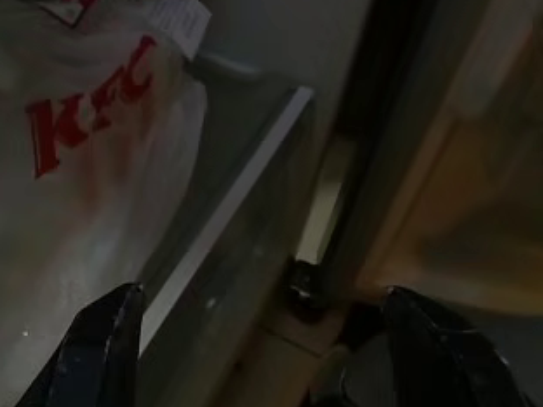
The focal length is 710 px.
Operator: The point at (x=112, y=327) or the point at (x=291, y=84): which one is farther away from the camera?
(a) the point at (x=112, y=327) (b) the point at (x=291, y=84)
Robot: (b) the point at (x=291, y=84)
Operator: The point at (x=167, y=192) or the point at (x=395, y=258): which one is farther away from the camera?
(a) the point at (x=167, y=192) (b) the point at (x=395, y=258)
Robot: (b) the point at (x=395, y=258)
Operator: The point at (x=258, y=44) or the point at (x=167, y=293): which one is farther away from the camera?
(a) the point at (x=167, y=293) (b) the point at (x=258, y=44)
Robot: (b) the point at (x=258, y=44)
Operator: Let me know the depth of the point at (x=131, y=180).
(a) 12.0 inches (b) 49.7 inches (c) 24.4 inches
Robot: (a) 12.0 inches
